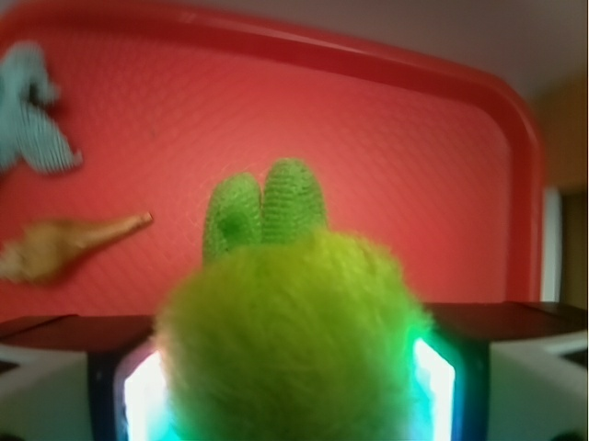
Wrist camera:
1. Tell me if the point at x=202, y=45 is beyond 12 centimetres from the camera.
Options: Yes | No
Yes
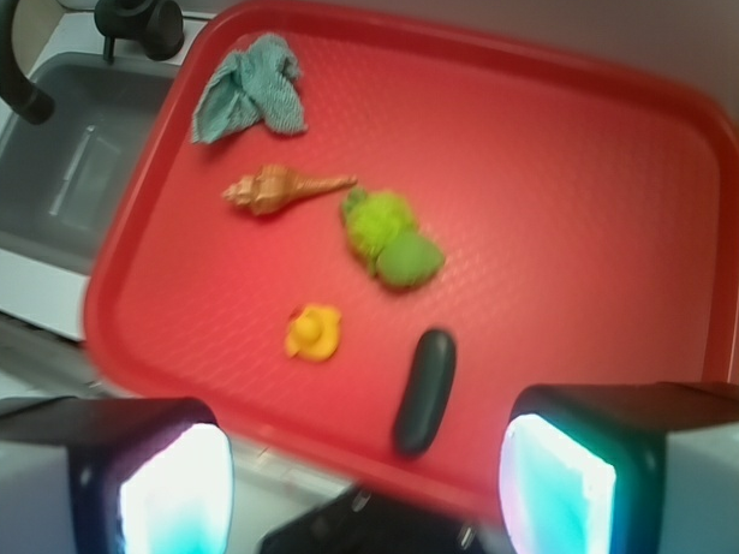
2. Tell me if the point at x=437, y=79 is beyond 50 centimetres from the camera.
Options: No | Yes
No
